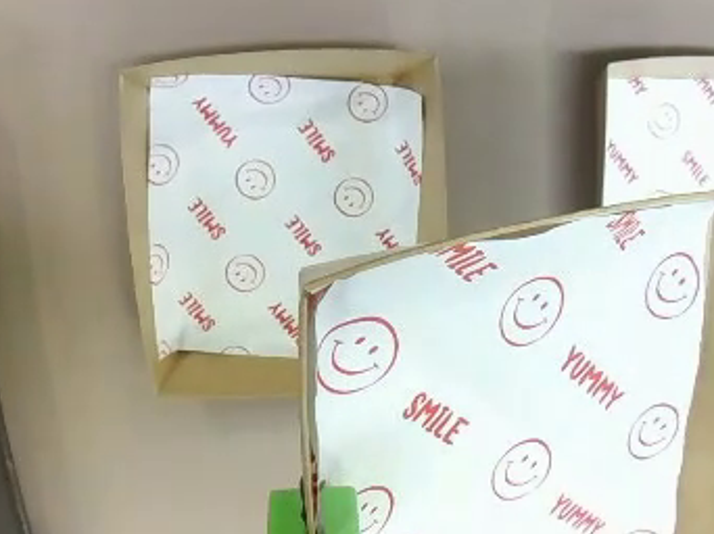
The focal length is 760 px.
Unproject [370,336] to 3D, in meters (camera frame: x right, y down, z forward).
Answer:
(0.003, 0.013, 0.140)

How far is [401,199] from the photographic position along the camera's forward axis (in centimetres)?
34.3

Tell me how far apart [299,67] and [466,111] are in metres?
0.078

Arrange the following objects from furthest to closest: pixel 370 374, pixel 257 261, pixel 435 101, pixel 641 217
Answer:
pixel 257 261 → pixel 435 101 → pixel 641 217 → pixel 370 374

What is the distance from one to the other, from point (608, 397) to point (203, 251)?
21.3 cm

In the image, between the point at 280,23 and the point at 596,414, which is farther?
the point at 280,23

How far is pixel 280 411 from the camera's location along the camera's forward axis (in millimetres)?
365

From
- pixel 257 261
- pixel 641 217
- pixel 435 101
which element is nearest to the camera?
pixel 641 217

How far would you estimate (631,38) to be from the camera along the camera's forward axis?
0.337 metres

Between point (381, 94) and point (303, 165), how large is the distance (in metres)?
0.047

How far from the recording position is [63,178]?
323 millimetres

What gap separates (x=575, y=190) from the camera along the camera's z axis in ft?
1.156

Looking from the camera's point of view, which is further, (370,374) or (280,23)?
(280,23)

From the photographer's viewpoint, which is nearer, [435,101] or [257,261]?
[435,101]

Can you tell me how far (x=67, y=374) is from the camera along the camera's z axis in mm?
346

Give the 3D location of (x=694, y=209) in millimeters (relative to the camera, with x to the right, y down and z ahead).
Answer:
(81, -14, 170)

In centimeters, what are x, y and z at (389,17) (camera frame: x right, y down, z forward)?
(1.5, -11.0, 32.2)

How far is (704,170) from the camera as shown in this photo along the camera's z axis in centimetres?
35.5

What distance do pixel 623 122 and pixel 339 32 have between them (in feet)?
0.462

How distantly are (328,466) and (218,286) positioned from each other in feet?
0.690

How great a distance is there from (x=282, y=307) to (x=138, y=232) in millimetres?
75

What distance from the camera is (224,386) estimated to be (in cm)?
33.4

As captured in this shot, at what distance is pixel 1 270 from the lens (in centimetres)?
33.0
